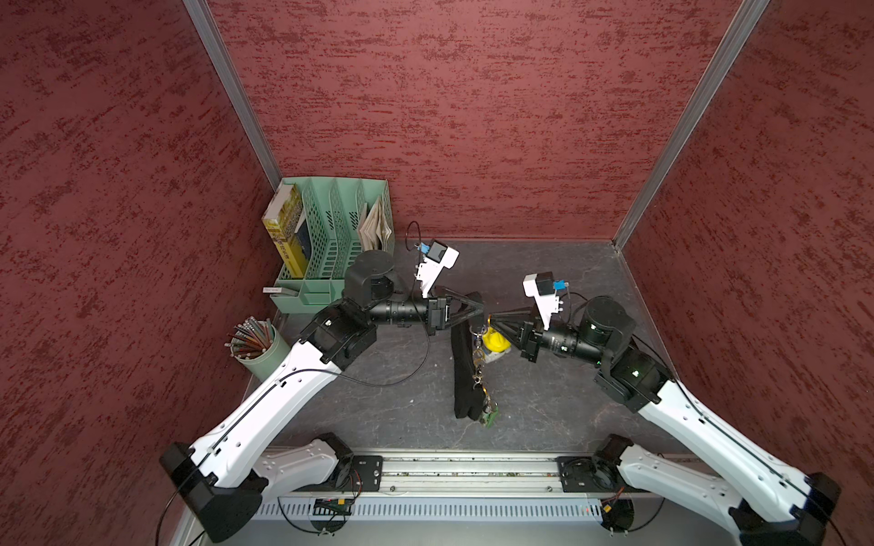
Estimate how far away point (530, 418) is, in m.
0.839
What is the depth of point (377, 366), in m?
0.928
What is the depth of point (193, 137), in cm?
72.5
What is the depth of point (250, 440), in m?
0.394
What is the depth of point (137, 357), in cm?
60.2
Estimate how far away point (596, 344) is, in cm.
51.2
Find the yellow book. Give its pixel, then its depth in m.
(280, 219), 0.922 m
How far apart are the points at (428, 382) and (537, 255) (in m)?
0.602
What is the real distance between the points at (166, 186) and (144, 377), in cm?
37.0
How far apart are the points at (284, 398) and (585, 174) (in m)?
1.022
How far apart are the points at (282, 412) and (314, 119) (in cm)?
79.8
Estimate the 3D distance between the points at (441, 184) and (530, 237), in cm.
41.4
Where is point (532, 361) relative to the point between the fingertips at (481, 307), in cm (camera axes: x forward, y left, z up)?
-1.0, -8.5, -8.9
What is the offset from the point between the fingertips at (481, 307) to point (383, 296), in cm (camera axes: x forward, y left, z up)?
-7.7, 15.4, 2.5
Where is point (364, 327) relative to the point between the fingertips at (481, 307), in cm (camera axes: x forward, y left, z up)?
-6.6, 18.4, -2.2
